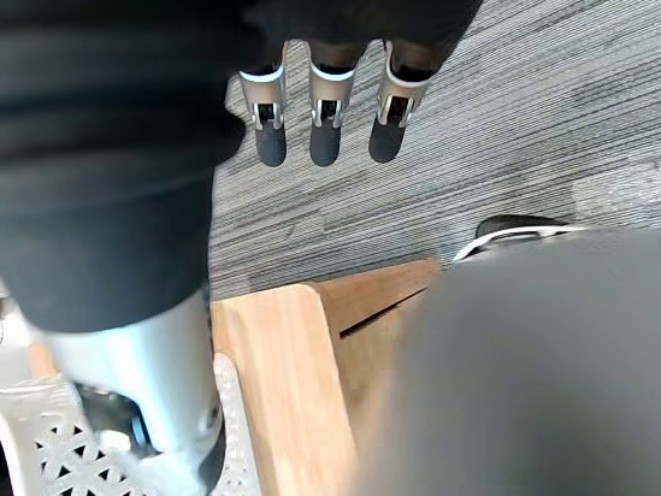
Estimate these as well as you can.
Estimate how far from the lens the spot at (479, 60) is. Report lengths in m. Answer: 0.611 m
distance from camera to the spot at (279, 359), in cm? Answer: 24.7 cm
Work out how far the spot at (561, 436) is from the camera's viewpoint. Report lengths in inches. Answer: 4.8 in
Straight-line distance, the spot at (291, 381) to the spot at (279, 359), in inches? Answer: 0.6 in
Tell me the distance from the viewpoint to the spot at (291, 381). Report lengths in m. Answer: 0.244 m
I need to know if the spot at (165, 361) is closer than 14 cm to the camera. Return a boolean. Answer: True
